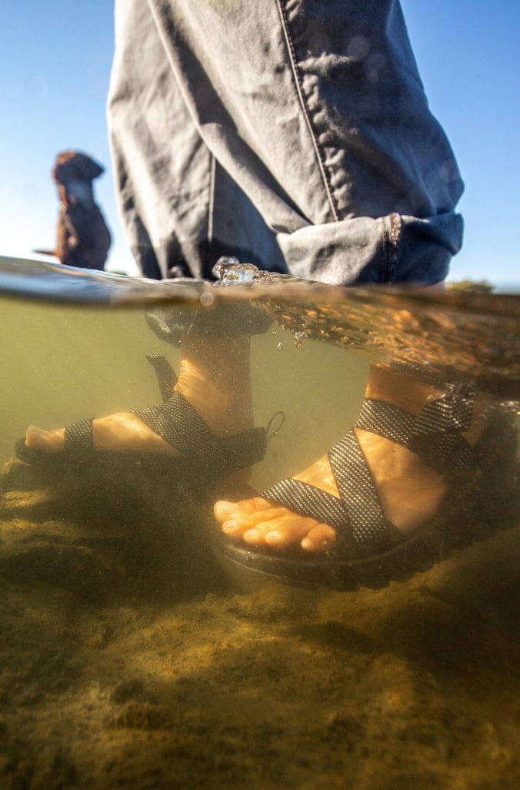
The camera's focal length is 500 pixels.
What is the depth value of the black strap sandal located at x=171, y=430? It's roughly 510 millimetres from the lens.
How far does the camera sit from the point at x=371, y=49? Approximately 423 millimetres.
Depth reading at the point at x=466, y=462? I'd say 444 millimetres.
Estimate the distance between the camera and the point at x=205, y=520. About 413 millimetres.
